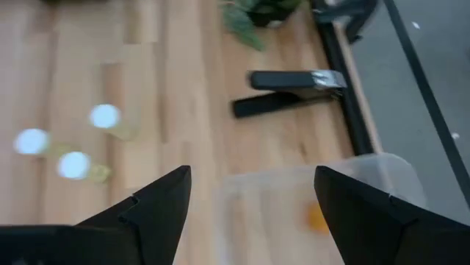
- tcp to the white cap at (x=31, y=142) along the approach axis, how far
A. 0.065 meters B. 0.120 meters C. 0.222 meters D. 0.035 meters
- B.
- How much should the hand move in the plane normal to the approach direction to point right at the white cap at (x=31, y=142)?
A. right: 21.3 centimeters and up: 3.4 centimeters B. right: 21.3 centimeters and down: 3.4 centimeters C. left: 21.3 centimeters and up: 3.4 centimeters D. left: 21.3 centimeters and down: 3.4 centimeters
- D.
